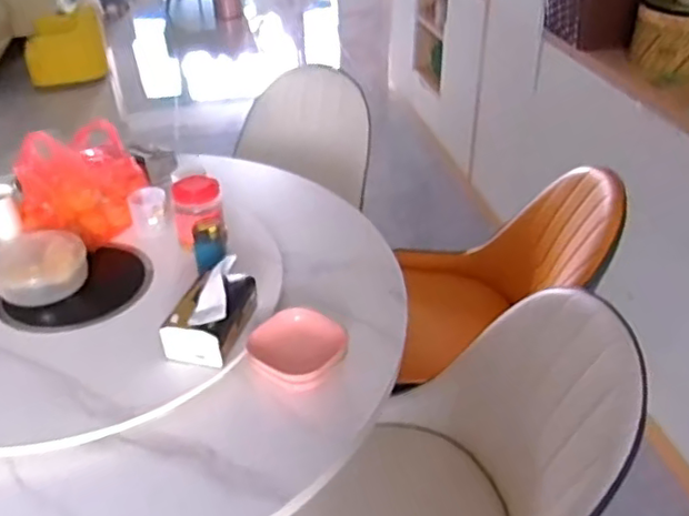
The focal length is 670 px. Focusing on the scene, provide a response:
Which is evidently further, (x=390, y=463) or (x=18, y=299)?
(x=390, y=463)

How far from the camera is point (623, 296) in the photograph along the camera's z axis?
2060mm

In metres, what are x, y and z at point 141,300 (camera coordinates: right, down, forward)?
(-0.365, 0.076, 1.206)

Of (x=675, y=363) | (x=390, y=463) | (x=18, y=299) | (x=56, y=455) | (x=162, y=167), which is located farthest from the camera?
(x=675, y=363)

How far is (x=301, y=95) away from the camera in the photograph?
201.4 centimetres

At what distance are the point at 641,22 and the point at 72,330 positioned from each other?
1.80 meters

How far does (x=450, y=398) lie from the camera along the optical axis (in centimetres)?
137.2

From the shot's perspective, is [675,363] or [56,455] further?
[675,363]

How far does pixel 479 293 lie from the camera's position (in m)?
1.77

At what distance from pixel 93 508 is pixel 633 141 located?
5.592 feet

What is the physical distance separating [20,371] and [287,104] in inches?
48.35

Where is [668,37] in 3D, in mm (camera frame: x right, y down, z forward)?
(933, -637, 1916)

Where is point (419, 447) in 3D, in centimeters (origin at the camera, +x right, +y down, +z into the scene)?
(15.1, 38.2, 134.1)

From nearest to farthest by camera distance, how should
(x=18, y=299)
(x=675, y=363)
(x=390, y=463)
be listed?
(x=18, y=299) < (x=390, y=463) < (x=675, y=363)

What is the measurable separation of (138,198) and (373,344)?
1.981 ft

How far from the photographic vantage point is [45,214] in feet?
4.34

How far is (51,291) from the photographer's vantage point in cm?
120.9

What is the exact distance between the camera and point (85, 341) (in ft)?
3.75

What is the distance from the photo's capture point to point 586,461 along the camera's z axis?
106.4 centimetres

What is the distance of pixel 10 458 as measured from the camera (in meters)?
0.95

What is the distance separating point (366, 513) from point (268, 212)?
689 millimetres

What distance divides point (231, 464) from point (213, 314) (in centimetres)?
22.7
